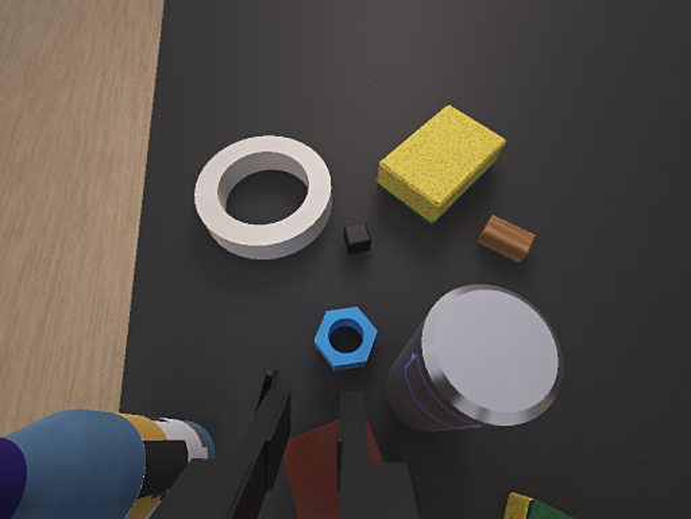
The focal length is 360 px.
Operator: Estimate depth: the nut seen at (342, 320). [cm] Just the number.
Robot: 26.0
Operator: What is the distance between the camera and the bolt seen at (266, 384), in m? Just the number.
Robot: 0.248
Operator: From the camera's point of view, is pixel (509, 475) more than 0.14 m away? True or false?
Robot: true
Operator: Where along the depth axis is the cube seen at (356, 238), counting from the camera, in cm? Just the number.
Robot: 28.6
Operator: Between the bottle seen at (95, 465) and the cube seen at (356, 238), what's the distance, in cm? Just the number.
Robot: 20.7
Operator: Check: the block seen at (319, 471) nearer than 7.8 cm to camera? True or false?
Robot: false
